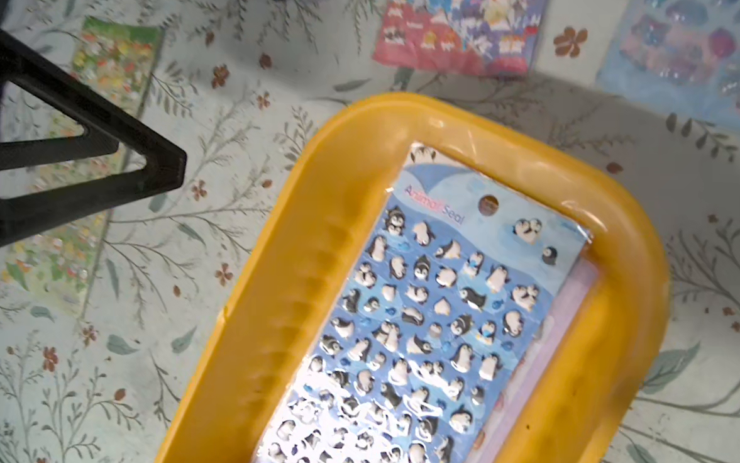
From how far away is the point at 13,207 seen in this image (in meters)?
0.147

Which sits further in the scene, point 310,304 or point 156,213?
point 156,213

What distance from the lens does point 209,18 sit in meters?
0.340

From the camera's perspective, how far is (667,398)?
0.182 m

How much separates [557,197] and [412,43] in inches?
5.55

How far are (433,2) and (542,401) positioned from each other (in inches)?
8.70

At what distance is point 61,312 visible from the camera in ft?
1.167

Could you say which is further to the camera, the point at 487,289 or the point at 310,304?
the point at 310,304

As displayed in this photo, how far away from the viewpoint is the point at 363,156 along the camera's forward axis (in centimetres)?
21.6

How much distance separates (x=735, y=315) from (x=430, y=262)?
5.49 inches

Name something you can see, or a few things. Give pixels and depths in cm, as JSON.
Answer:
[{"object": "blue penguin sheet", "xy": [422, 336], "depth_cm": 20.5}, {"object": "pinkish sheet", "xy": [545, 351], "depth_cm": 18.5}]

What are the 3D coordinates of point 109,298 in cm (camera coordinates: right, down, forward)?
(-19.8, 4.9, 33.6)

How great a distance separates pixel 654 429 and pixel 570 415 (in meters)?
0.045

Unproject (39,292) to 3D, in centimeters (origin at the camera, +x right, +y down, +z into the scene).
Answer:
(-27.3, 4.9, 37.0)

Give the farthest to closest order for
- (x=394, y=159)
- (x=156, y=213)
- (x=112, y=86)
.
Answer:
(x=112, y=86) > (x=156, y=213) > (x=394, y=159)

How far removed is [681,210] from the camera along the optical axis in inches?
7.60

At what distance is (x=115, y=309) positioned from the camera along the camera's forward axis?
33.2 cm

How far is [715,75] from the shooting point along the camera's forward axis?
0.197 m
